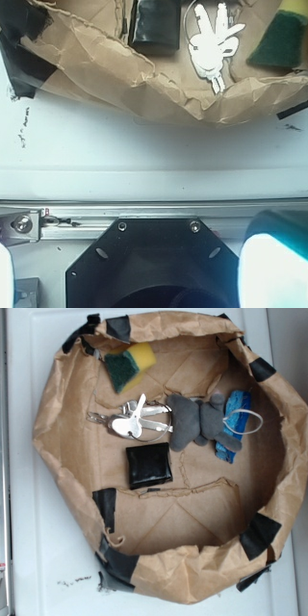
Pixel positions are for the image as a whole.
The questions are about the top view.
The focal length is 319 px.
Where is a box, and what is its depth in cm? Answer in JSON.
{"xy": [155, 22], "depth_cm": 26.7}
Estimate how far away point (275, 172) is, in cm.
28.0
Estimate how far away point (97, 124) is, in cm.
28.9
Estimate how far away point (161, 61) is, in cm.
29.0
